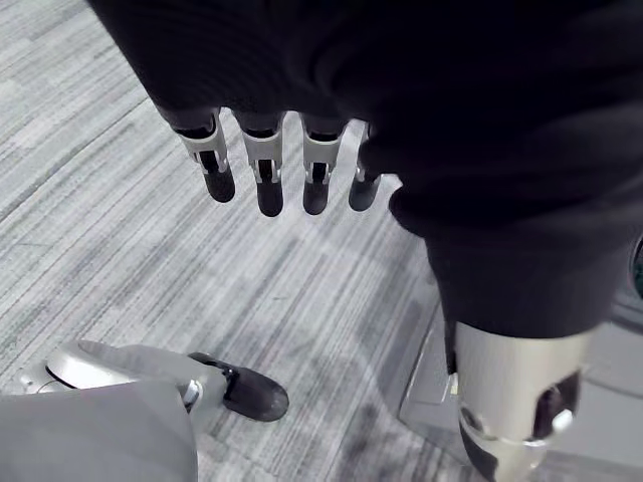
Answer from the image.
How far away from the viewer does point (223, 265) sit (centimetres)? Don't use digits. Answer: Sixty-two centimetres
How far away from the viewer does point (70, 373) sit (centimetres)? Don't use digits. Answer: Twenty-seven centimetres
How far away from the viewer does point (225, 371) sit (centimetres)? Don't use digits. Answer: Fifty-one centimetres
How far away from the viewer does point (455, 317) sit (centimetres)? Don't use digits. Answer: Six centimetres
